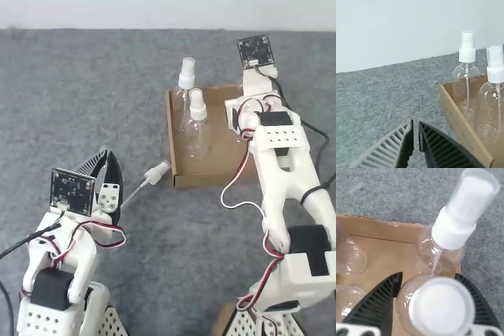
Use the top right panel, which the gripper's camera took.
- The point at (389, 50) or the point at (365, 80): which one is nearer the camera?
- The point at (365, 80)
- Is it the case that the point at (422, 159) lies farther from the camera than the white wall at (383, 23)? Answer yes or no.
- No
- If you measured from the camera, how much farther would the point at (482, 18) be than the point at (349, 107)? No need to be exact.
- 11 centimetres
